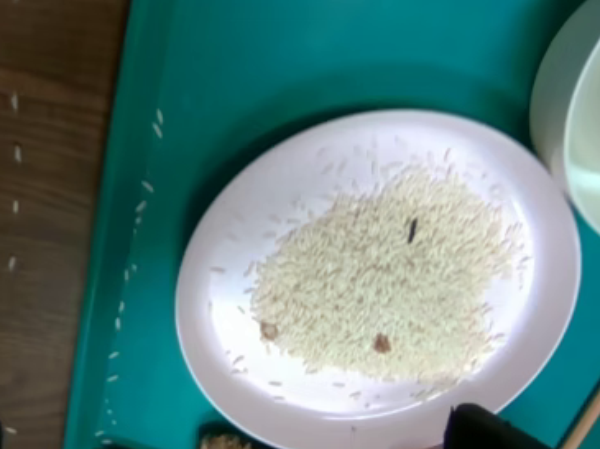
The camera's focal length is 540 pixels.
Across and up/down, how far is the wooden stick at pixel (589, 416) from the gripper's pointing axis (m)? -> You'd move 0.207 meters right and 0.152 meters down.
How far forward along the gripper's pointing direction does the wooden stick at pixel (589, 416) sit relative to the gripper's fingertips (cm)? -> That'd be 15.3 centimeters.
